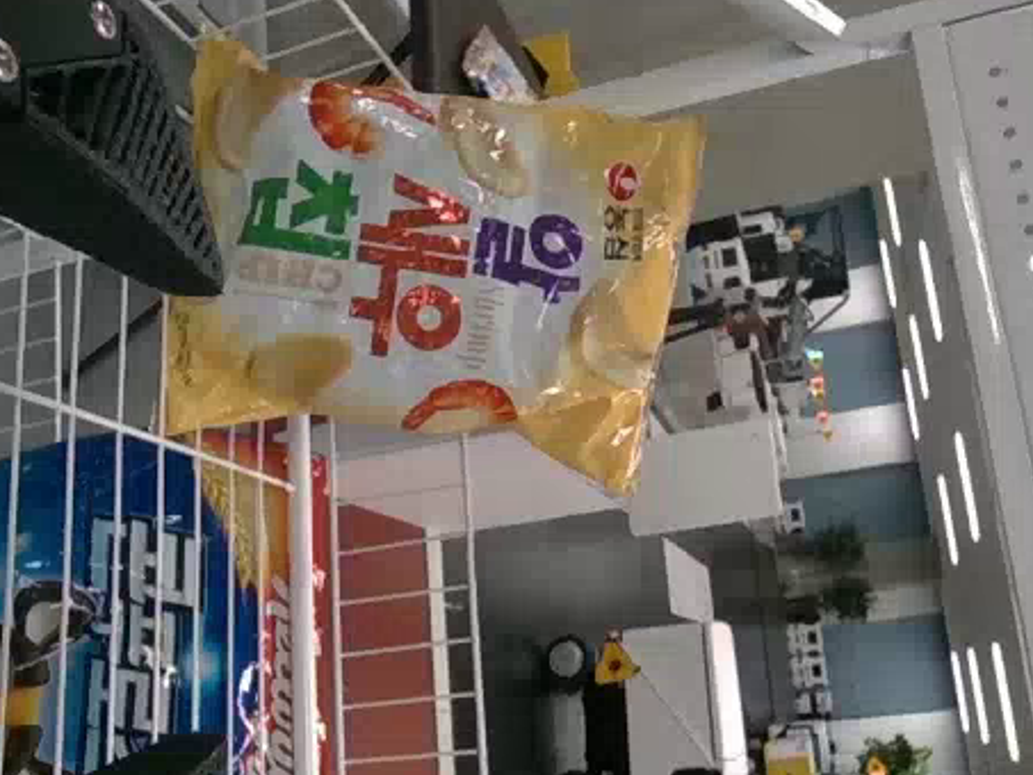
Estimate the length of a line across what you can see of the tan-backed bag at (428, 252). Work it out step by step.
Real size ≈ 15.2 cm
Opposite edges: (406, 426), (449, 98)
Size in pixels = sqrt((449 - 406)^2 + (426 - 98)^2) = 331 px
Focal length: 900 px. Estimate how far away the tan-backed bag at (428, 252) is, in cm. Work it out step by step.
Distance = focal length * real size / size in pixels = 900 * 15.2 / 331 = 41.3 cm
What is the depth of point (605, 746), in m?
3.321
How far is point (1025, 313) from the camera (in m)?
0.385
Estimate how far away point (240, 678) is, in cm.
44.4
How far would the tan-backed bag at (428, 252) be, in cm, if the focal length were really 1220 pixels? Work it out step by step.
Distance = focal length * real size / size in pixels = 1220 * 15.2 / 331 = 56.0 cm
